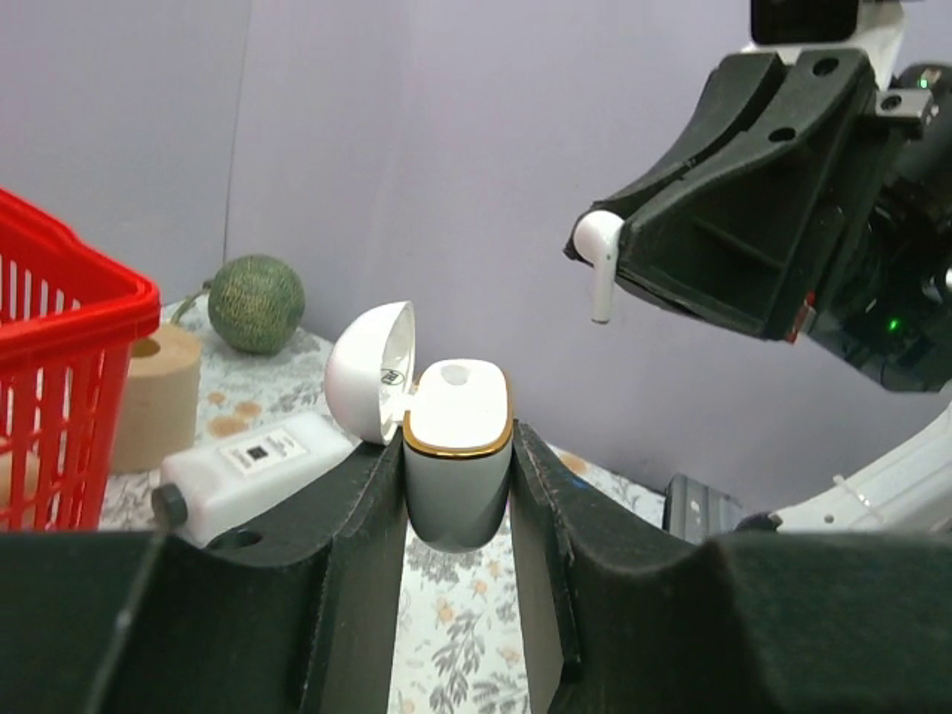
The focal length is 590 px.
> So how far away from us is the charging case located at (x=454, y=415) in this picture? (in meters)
0.122 m.
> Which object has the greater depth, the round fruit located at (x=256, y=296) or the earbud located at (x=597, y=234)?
The round fruit.
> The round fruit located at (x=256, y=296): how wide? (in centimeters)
11.2 cm.
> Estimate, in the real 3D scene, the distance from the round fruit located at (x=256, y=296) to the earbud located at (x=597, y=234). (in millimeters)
598 mm.
